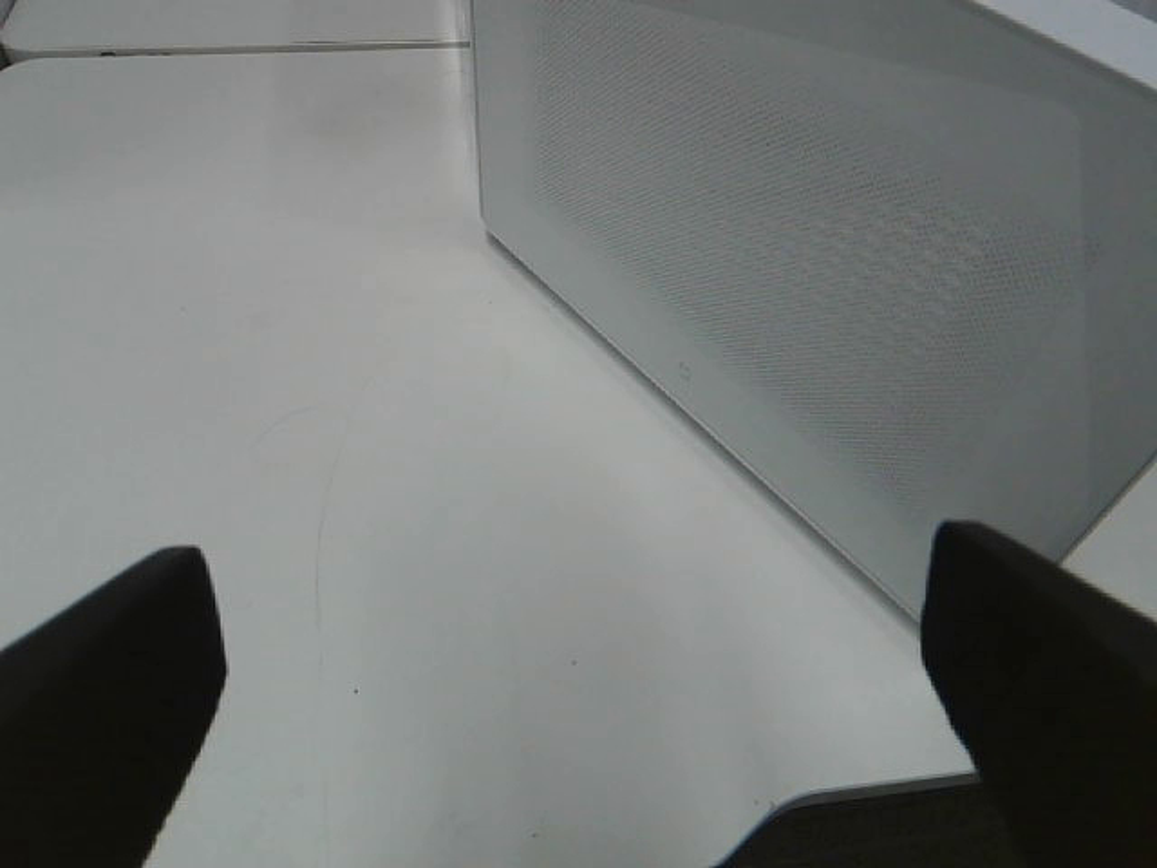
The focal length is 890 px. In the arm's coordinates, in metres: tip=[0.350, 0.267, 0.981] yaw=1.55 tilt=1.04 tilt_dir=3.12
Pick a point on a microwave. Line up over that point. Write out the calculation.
Microwave: at (857, 225)
Where the gripper would land: below the picture
Error right in the picture ≈ 0.100 m
Error up in the picture ≈ 0.189 m
Picture right, in the arm's axes = (cos(yaw), sin(yaw)) = (cos(1.55), sin(1.55)) = (0.021, 1.000)
Picture up, in the arm's axes = (-sin(yaw), cos(yaw)) = (-1.000, 0.021)
Move = error right * picture right + error up * picture up = 0.100 * (0.021, 1.000) + 0.189 * (-1.000, 0.021) = (-0.187, 0.104) m
New position = tip + move = (0.350, 0.267) + (-0.187, 0.104) = (0.163, 0.371) m
Distance to move = sqrt((-0.187)^2 + 0.104^2) = 0.214 m
Already lined up (within 0.02 m)? 0.214 >= 0.02, so no
